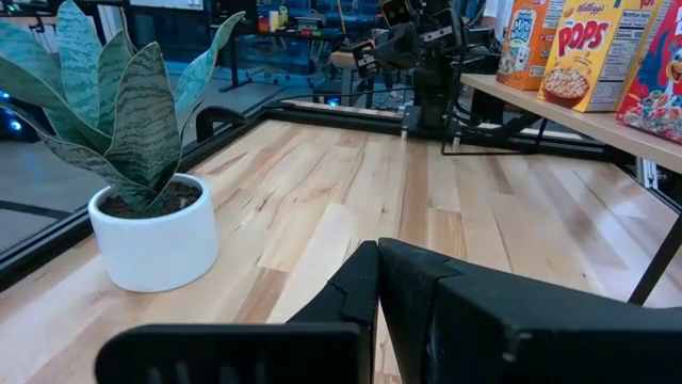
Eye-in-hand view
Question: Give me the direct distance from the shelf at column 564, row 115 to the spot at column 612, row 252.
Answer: approximately 20.3 cm

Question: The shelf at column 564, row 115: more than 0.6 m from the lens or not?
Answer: no

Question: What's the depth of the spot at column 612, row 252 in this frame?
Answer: approximately 43.9 cm

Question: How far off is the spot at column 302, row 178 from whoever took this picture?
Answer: approximately 58.4 cm

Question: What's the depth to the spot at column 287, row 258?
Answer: approximately 39.0 cm

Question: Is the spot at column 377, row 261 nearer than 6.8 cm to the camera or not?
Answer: no

